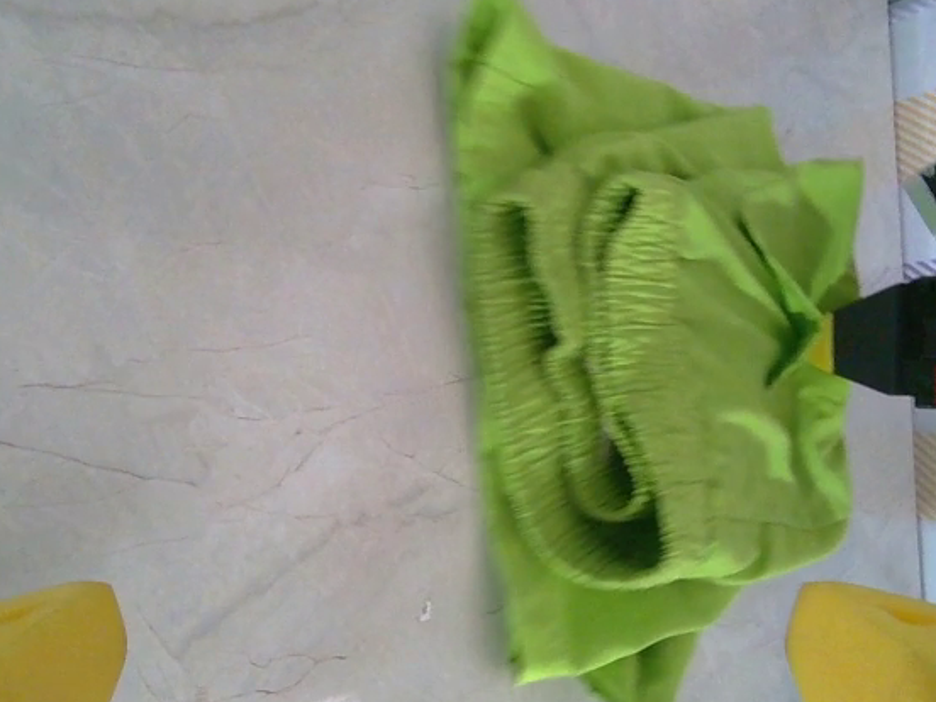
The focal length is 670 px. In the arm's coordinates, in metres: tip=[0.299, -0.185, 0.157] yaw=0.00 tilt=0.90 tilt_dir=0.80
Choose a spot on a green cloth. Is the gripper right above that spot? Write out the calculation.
Green cloth: pixel (657, 267)
Where the gripper would land: (146, 536)
Gap right in the image ≈ 0.180 m
Gap up in the image ≈ 0.102 m
Image right, in the arm's axes = (cos(yaw), sin(yaw)) = (cos(0.00), sin(0.00)) = (1.000, 0.000)
Image up, in the arm's axes = (-sin(yaw), cos(yaw)) = (0.000, 1.000)
Move = gap right × image right + gap up × image up = 0.180 × (1.000, 0.000) + 0.102 × (0.000, 1.000) = (0.180, 0.102) m
Target = tip + move = (0.299, -0.185) + (0.180, 0.102) = (0.479, -0.083) m
Length of the move = √(0.180² + 0.102²) = 0.207 m
Lined up (within 0.02 m)? 0.207 ≥ 0.02, so no
